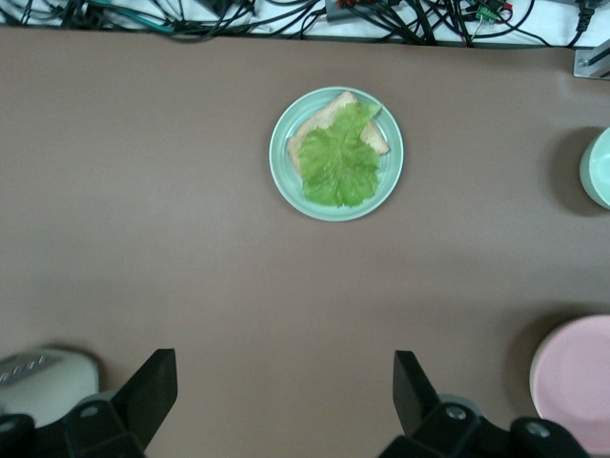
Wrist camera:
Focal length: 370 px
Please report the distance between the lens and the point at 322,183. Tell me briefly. Somewhere near 54.8 centimetres.
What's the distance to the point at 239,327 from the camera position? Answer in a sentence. It's 58.0 centimetres away.
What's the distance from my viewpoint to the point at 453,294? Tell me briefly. Estimated at 56.2 centimetres.
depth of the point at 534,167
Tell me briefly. Maybe 55.4 centimetres.
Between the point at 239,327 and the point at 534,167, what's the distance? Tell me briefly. ~51.4 centimetres
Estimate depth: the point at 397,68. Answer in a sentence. The camera is 56.6 centimetres from the point at 397,68.
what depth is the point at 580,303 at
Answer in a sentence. I'd estimate 55.1 centimetres.
